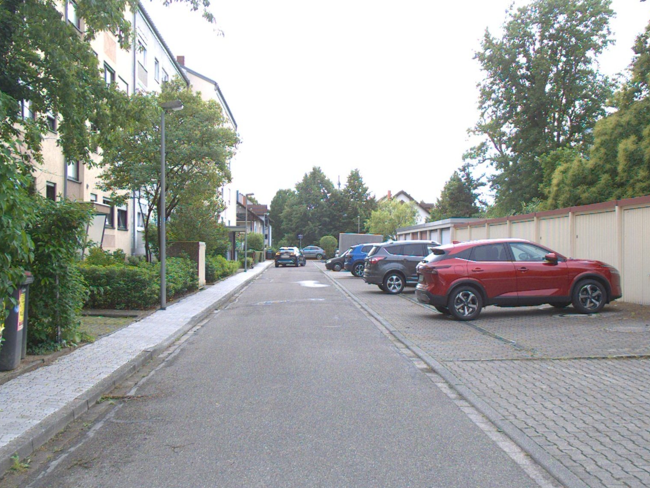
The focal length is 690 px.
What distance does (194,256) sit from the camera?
22.5 m

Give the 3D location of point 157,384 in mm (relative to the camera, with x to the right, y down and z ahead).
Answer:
(-1879, 1503, 7701)

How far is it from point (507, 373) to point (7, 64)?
7.77 m

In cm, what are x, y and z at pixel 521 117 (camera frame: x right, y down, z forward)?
(1526, -934, 5414)

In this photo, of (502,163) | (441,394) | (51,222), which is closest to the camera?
(441,394)

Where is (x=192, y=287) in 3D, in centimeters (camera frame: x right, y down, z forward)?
(-414, 128, 2145)

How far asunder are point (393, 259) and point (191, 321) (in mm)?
10572

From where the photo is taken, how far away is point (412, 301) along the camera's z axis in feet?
64.4

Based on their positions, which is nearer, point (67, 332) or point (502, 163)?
point (67, 332)

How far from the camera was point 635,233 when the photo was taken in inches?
649

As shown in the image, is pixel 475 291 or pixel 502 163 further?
pixel 502 163

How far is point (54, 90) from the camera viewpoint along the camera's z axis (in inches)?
359

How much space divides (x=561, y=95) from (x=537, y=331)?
41578 millimetres

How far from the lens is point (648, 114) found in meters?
26.4

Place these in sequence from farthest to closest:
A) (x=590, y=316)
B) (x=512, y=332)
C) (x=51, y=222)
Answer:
(x=590, y=316), (x=512, y=332), (x=51, y=222)

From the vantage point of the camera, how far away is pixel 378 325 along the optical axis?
530 inches

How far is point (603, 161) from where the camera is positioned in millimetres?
24387

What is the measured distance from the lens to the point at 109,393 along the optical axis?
7.35m

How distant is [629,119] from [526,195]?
26125mm

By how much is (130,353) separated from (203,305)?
7.96m

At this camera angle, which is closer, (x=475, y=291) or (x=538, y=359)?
(x=538, y=359)

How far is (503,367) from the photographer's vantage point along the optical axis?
28.2ft

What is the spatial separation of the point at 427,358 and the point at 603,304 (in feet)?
23.1
